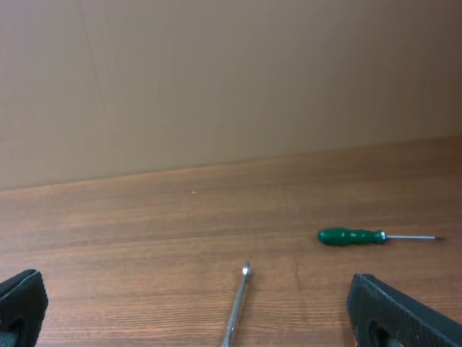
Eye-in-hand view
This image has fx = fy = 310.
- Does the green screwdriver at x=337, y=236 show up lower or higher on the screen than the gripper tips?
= higher
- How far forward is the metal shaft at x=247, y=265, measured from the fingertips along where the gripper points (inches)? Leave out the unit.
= 8.4
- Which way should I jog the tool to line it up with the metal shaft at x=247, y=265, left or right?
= right
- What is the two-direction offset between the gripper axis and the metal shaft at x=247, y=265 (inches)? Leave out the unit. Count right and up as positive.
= [2.3, -7.0]
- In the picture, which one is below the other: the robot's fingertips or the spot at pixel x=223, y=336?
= the spot at pixel x=223, y=336
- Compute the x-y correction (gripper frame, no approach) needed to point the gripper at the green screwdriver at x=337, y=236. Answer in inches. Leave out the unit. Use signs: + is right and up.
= [6.5, -6.0]
